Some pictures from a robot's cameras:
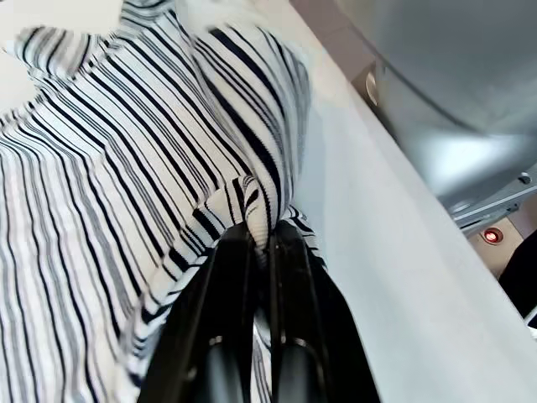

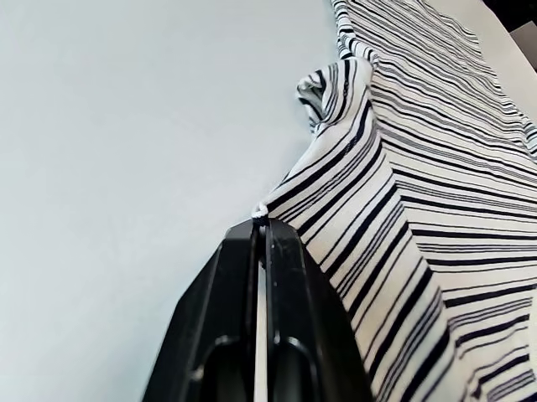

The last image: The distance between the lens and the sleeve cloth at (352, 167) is 140 millimeters.
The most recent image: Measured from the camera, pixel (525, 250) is 205 millimeters away.
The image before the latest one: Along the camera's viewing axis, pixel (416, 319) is 126 millimeters out.
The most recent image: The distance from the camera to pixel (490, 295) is 167 millimeters.
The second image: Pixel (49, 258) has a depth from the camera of 86 millimeters.
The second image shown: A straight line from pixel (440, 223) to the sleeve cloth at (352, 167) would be 84 millimeters long.
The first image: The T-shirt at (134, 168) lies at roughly 177 millimeters from the camera.
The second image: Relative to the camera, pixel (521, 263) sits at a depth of 194 millimeters.
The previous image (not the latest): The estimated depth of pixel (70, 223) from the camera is 171 millimeters.
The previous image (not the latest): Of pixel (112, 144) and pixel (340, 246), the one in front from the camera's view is pixel (340, 246).
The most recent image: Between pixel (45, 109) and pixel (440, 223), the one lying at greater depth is pixel (440, 223).
